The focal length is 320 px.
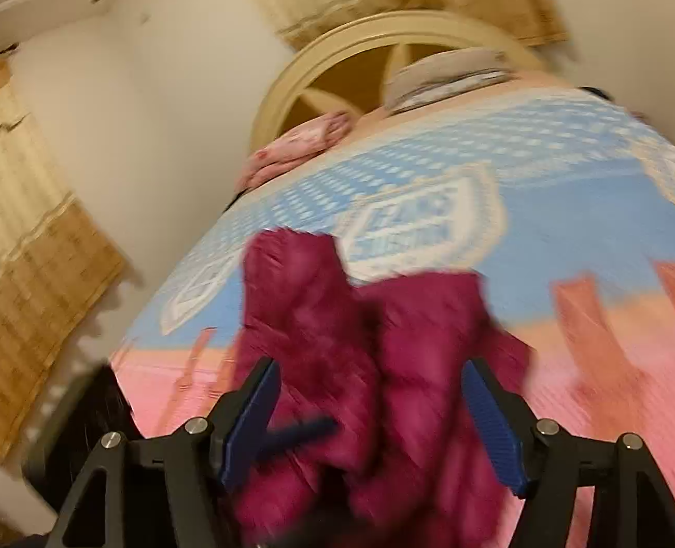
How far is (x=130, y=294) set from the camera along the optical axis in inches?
66.98

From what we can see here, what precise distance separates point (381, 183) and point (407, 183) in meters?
0.08

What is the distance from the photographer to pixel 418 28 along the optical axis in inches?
47.77

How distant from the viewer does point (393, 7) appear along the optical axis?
1.20 m

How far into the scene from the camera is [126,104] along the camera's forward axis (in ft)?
5.79

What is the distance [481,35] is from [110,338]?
2.61 meters

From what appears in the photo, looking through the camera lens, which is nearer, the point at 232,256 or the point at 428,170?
the point at 428,170

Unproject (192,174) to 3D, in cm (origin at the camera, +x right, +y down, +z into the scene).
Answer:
(-116.3, -78.0, 226.2)

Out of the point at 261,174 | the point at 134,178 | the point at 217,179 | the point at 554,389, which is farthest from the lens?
the point at 217,179

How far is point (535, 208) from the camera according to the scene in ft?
1.20

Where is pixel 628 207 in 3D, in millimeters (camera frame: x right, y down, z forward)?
(360, -87, 267)

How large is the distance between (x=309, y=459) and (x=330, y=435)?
1.9 centimetres

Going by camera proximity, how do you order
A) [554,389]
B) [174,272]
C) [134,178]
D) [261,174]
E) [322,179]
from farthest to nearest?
[134,178] > [261,174] > [174,272] > [322,179] > [554,389]

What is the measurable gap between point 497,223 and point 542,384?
0.813ft

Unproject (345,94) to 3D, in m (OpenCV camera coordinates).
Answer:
(0.024, -0.998, 1.574)

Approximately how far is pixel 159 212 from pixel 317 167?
143.0 centimetres

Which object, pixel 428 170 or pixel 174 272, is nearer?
pixel 428 170

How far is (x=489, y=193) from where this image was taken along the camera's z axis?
0.45m

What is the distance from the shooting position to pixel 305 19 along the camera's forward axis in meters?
1.37

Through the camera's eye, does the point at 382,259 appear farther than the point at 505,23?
No

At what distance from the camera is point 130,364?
70.9 centimetres

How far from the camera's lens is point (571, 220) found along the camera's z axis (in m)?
0.31

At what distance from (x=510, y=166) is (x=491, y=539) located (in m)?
0.55
